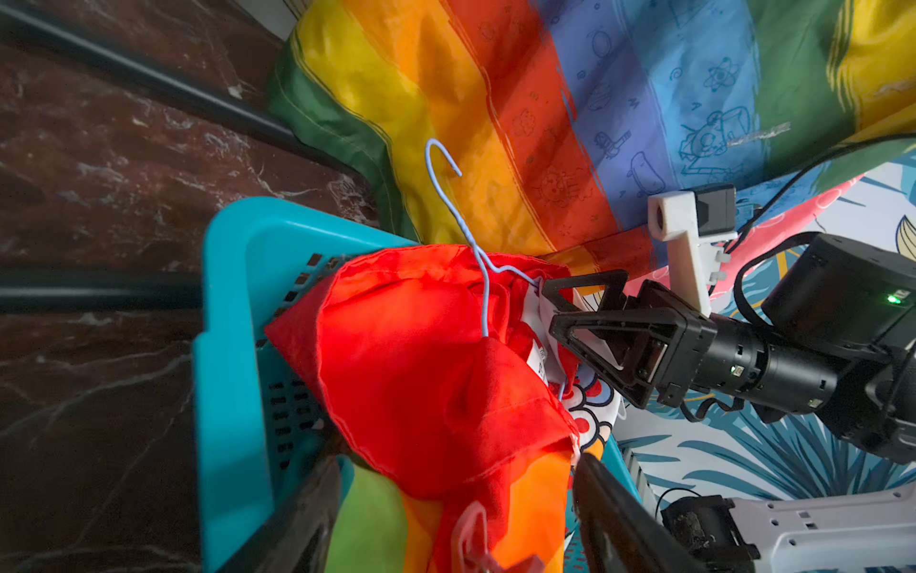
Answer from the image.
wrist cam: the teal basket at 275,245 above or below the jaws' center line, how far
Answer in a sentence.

In gripper coordinates, the vertical delta from the gripper's pointing axis to the teal basket at 275,245 is 38 mm up.

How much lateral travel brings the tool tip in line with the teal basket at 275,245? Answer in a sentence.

The lateral shift required before the jaws line up with the teal basket at 275,245 is 82 mm left.

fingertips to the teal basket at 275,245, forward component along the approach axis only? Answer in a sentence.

Looking down the gripper's axis, the fingertips are behind the teal basket at 275,245 by 74 mm.

